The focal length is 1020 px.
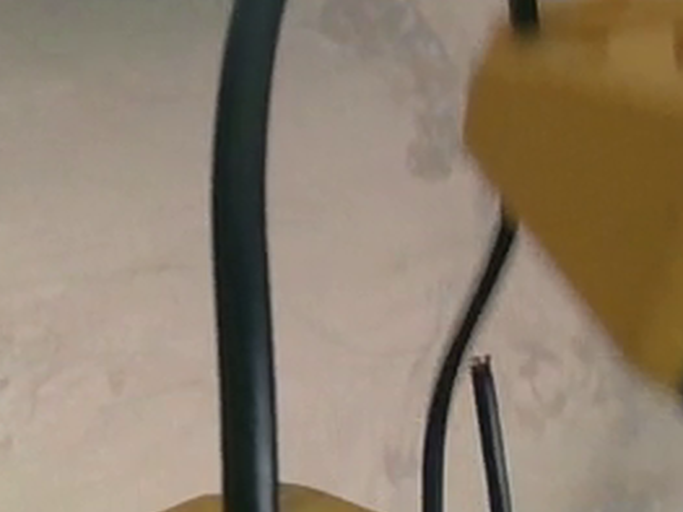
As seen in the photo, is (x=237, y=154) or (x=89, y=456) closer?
(x=237, y=154)

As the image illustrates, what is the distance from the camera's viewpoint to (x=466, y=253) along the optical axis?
1.743 ft

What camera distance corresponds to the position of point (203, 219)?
40.7 centimetres

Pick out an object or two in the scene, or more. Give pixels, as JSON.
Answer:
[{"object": "black cable", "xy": [245, 248]}]

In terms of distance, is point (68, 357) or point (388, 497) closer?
point (68, 357)

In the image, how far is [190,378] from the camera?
379 millimetres

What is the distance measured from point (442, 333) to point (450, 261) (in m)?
0.040

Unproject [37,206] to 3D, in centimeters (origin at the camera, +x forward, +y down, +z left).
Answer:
(35.1, -1.7, 10.8)

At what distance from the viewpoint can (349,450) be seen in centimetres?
42.8

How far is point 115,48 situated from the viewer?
40.0cm

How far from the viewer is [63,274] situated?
351 mm

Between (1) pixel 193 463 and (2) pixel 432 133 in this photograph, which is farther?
(2) pixel 432 133

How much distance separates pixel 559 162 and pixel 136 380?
27.1 cm

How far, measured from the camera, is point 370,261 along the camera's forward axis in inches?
18.68

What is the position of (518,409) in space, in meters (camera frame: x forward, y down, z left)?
(0.521, 0.075, -0.086)

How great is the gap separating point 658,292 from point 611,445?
490 millimetres

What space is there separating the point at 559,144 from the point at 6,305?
0.258 m

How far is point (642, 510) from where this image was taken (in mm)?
573
